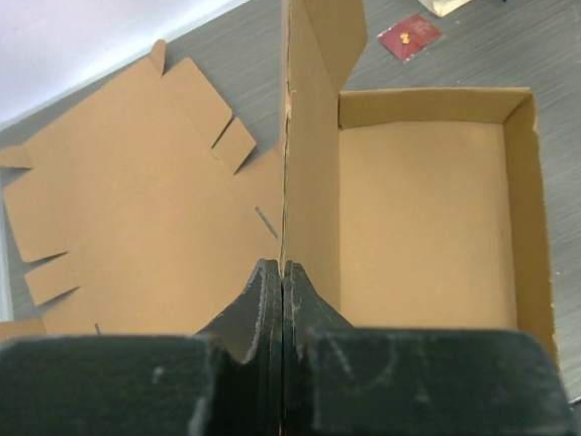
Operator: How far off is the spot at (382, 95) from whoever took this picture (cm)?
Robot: Roughly 40.4 cm.
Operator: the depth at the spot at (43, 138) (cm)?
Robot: Roughly 65.4 cm.
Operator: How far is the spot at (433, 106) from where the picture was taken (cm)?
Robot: Roughly 42.3 cm.
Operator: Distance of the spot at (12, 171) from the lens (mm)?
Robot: Roughly 647 mm.
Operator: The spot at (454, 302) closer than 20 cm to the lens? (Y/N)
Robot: N.
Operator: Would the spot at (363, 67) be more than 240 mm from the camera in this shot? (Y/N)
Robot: Y.
